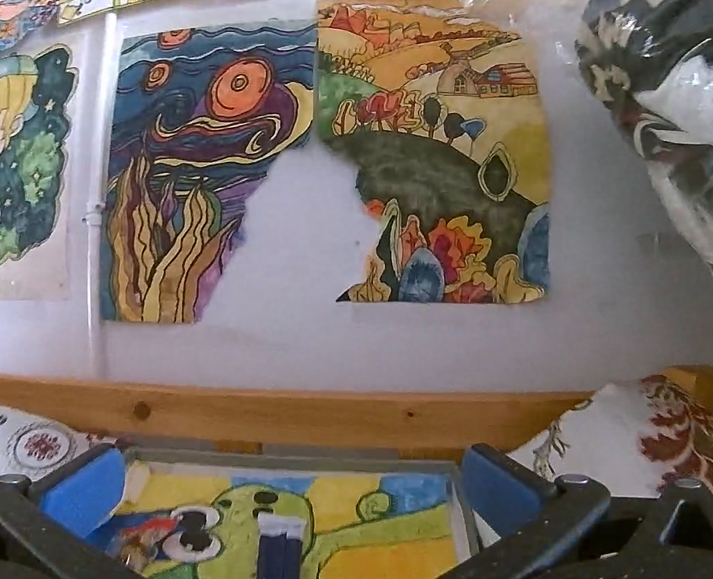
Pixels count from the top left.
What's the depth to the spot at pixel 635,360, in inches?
22.1 in.
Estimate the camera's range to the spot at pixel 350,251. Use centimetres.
57.5 cm.
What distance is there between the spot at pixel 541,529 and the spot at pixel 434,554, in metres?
0.380 m.
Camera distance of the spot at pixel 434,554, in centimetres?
40.1 cm.
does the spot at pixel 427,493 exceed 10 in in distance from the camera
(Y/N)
Y.
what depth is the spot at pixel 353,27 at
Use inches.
22.4 in.
